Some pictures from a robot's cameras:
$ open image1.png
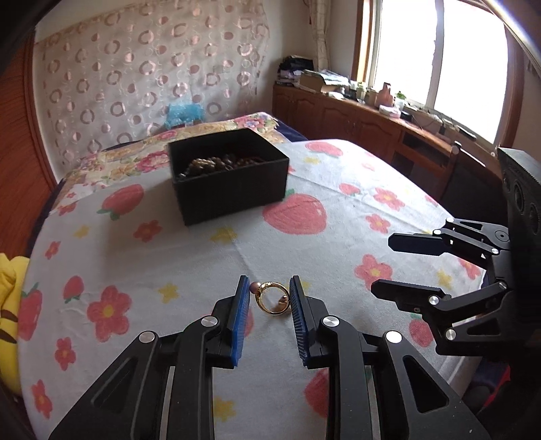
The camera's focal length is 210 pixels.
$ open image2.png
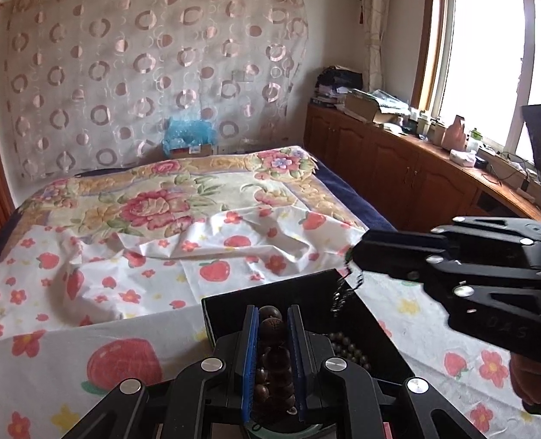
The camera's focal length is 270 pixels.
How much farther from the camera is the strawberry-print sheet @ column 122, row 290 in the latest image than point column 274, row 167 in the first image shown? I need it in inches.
12.5 inches
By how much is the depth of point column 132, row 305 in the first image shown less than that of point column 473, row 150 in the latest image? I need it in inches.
41.5 inches
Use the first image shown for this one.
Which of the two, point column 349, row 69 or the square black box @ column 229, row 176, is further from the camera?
point column 349, row 69
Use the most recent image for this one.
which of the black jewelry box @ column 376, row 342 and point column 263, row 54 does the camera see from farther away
point column 263, row 54
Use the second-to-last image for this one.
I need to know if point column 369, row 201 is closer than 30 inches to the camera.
yes
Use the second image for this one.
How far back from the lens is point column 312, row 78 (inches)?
77.6 inches
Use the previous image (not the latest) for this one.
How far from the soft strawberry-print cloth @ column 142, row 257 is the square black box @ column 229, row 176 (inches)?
4.9 inches
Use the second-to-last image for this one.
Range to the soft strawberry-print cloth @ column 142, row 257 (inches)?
7.2 inches
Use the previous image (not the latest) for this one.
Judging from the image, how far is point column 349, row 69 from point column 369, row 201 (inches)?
77.7 inches
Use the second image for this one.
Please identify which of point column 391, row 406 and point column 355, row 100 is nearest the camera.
point column 391, row 406
